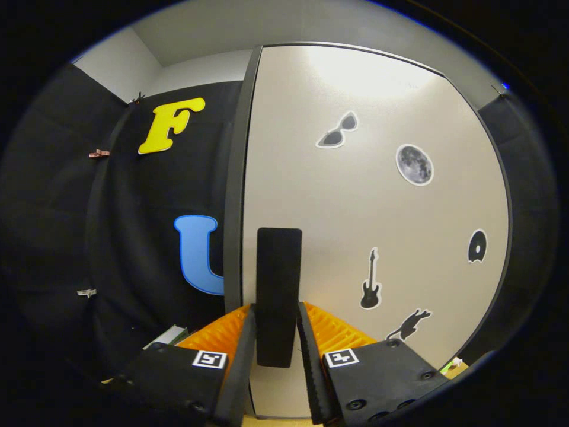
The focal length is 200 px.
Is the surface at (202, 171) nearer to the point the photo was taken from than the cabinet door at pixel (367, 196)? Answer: no
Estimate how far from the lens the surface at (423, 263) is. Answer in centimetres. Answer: Approximately 13.5 centimetres.
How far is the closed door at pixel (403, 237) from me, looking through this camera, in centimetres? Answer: About 13.8 centimetres.
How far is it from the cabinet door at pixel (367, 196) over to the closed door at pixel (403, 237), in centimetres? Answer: About 5.1 centimetres, straight-line.
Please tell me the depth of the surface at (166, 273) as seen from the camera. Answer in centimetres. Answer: Somewhere near 52.8 centimetres.
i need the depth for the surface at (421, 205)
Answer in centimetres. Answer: It's roughly 14.0 centimetres from the lens.
